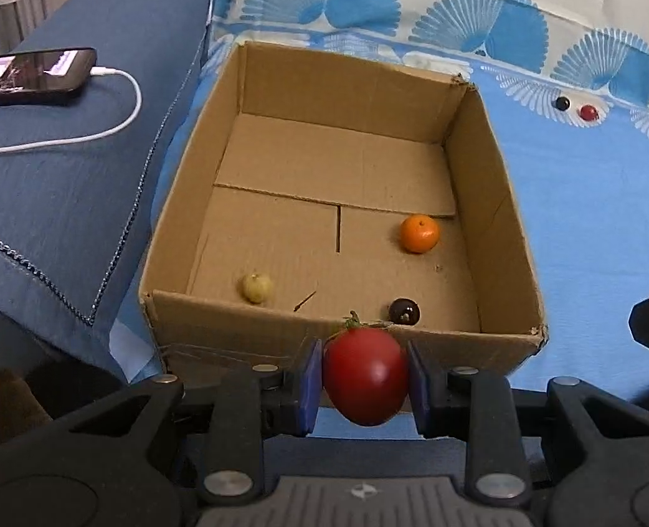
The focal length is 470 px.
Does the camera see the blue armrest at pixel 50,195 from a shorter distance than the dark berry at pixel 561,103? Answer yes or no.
yes
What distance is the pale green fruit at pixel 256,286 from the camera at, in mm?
Its depth is about 389 mm.
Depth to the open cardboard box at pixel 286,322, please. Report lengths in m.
0.29 m, roughly.
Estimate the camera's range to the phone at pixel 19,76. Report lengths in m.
The depth is 0.33 m.
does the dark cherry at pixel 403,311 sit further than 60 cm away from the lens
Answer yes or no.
no
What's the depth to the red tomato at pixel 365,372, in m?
Roughly 0.13 m.
